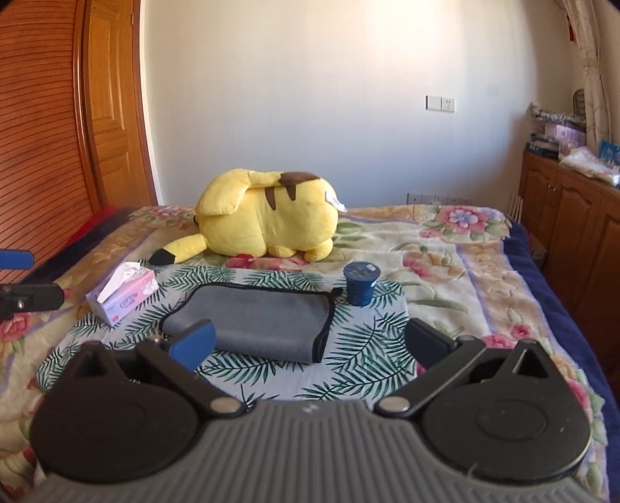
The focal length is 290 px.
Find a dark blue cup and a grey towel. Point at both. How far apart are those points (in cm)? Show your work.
Dark blue cup: pixel (362, 274), depth ≈ 51.6 cm
Grey towel: pixel (272, 324), depth ≈ 48.1 cm
Offset in the image plane ≈ 18.0 cm
Depth offset = 51.6 - 48.1 = 3.5 cm
Total distance = sqrt(offset in the image plane^2 + depth offset^2) = sqrt(18.0^2 + 3.5^2) = 18.3 cm
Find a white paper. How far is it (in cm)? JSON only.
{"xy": [126, 271], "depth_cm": 51.8}
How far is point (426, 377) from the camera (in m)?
0.066
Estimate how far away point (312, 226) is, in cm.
69.4
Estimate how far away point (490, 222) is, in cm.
81.5
